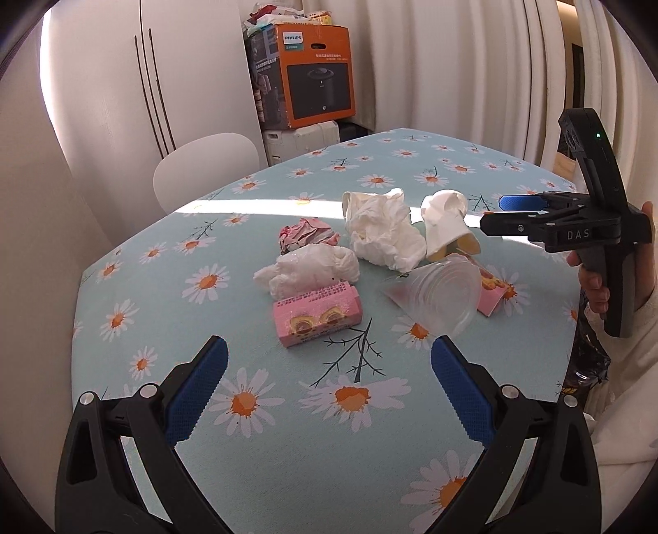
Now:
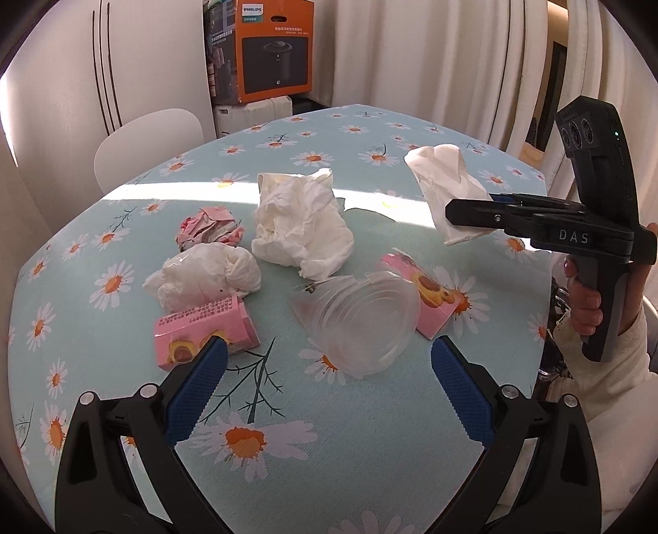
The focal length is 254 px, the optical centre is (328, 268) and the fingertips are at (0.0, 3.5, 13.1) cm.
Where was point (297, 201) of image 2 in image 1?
[382, 213]
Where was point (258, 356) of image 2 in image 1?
[360, 331]
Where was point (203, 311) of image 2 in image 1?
[320, 293]
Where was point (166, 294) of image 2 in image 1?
[280, 284]
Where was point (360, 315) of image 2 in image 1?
[441, 292]
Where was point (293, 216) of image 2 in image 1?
[382, 224]
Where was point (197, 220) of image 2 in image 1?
[300, 227]
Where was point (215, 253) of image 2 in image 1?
[326, 250]
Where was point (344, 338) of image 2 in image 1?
[431, 311]
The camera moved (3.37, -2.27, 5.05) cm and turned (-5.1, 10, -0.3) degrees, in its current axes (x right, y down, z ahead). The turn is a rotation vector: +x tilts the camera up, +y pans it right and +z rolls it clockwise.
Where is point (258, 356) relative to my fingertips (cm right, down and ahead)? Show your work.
In image 1: (360, 331)
Lens distortion: too large to triangulate
Depth ≈ 14.6 cm
Right of the camera ≈ -4.3 cm
Down from the camera ≈ 5.5 cm
Offset = (right, down, depth) − fingertips = (-4.3, 5.5, 14.6) − (0.0, 3.5, 13.1) = (-4.3, 2.0, 1.5) cm
Between the fingers? no
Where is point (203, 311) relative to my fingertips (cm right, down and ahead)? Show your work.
In image 1: (320, 293)
Lens distortion: too large to triangulate
Depth ≈ 13.2 cm
Right of the camera ≈ -7.2 cm
Down from the camera ≈ 2.5 cm
Offset = (right, down, depth) − fingertips = (-7.2, 2.5, 13.2) − (0.0, 3.5, 13.1) = (-7.2, -1.0, 0.1) cm
Between the fingers? no
